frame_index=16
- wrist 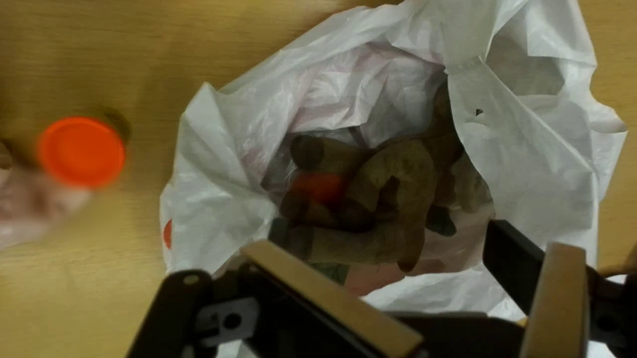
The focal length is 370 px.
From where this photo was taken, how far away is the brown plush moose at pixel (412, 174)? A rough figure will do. 28cm
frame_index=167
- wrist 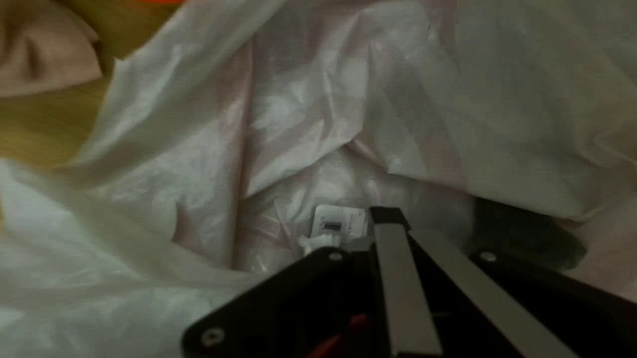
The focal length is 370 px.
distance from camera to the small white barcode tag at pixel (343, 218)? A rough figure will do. 21cm
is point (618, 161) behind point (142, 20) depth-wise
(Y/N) Y
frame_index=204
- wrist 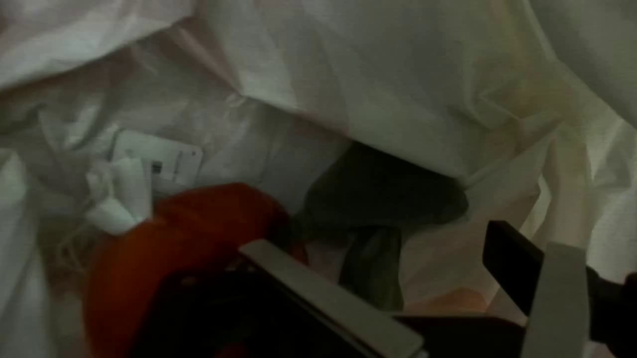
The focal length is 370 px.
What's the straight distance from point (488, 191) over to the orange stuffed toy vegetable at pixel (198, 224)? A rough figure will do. 15cm
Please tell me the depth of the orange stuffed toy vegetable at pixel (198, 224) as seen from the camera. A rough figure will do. 13cm
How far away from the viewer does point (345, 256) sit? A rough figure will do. 17cm
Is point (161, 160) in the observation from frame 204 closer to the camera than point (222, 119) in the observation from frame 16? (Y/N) Y
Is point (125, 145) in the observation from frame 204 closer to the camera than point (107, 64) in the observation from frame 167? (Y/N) Y
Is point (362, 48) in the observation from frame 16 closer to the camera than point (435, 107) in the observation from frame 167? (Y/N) N
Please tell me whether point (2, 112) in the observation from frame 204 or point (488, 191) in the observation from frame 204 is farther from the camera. Point (488, 191) in the observation from frame 204
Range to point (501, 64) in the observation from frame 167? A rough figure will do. 20cm
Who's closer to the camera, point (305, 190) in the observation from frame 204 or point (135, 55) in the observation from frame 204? Point (135, 55) in the observation from frame 204
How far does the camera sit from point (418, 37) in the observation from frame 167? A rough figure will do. 20cm
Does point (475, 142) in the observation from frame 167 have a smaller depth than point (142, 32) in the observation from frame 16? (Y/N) Y
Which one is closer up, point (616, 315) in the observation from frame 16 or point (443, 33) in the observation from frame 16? Point (616, 315) in the observation from frame 16
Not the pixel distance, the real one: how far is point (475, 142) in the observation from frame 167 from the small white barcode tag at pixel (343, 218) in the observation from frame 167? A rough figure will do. 9cm
